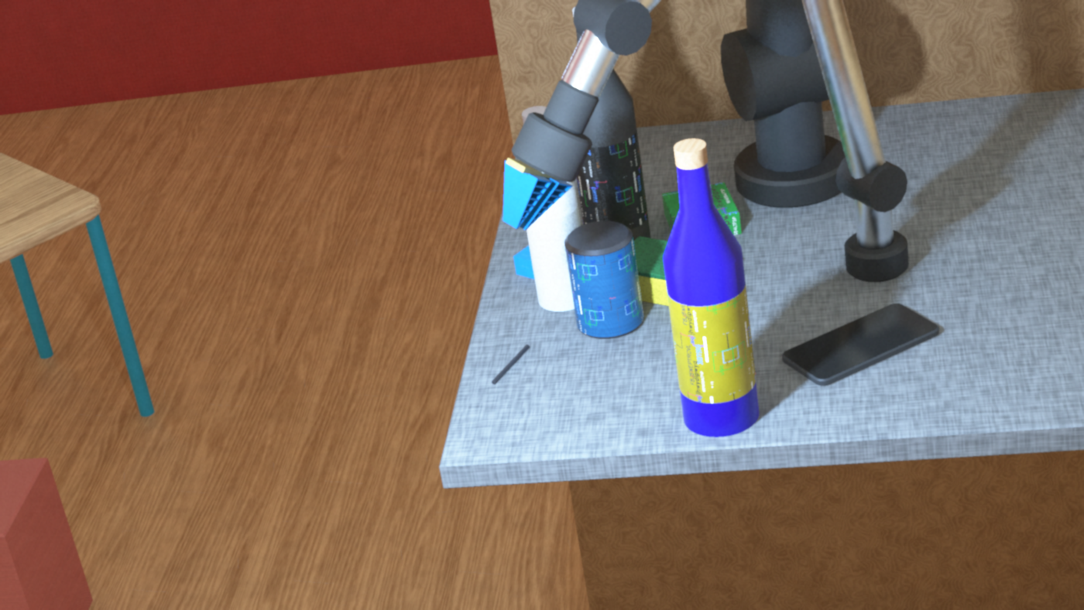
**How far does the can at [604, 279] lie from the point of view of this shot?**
Around 2.13 m.

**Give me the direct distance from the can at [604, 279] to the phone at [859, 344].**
Around 0.28 m.

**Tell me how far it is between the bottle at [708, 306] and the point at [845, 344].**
Around 0.24 m.

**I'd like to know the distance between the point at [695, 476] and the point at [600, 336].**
Around 0.78 m.

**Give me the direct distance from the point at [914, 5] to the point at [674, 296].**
Around 0.77 m.

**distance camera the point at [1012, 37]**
Around 2.51 m.

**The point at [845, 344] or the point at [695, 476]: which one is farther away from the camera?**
The point at [695, 476].

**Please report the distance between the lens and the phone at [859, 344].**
Around 2.07 m.

